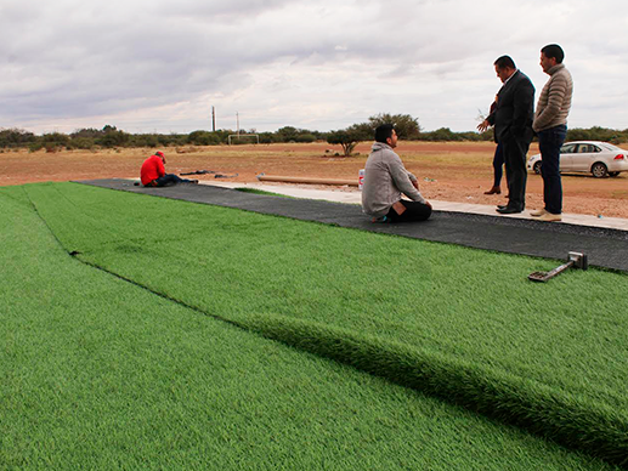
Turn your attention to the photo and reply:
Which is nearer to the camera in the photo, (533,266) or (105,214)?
(533,266)

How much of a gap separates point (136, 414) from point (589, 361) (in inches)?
72.1

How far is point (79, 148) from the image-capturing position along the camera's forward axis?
172 ft

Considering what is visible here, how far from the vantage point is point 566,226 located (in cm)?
492

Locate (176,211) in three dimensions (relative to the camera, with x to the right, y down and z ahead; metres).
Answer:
(-1.88, -0.33, 7.04)

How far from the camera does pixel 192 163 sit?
1033 inches

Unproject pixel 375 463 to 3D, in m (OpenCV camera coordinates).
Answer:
(0.20, 0.72, 1.60)

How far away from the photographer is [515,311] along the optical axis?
107 inches

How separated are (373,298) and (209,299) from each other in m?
1.01

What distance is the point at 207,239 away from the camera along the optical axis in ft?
16.5

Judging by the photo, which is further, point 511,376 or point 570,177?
point 570,177

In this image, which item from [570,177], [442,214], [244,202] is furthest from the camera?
[570,177]

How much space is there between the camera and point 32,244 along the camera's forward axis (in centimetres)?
513

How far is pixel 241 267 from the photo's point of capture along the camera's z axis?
3.87m

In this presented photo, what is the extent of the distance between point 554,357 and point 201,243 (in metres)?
3.45

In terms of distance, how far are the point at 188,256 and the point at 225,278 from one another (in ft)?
2.69

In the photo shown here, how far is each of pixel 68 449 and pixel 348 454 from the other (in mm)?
939

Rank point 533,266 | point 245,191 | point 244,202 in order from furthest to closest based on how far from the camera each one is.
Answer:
point 245,191
point 244,202
point 533,266

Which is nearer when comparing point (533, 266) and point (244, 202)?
point (533, 266)

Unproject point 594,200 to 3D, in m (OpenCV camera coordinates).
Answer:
(4.99, -0.62, 8.88)

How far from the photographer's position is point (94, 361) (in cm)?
238

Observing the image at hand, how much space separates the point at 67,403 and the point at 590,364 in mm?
2110

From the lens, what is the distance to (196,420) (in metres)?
1.87
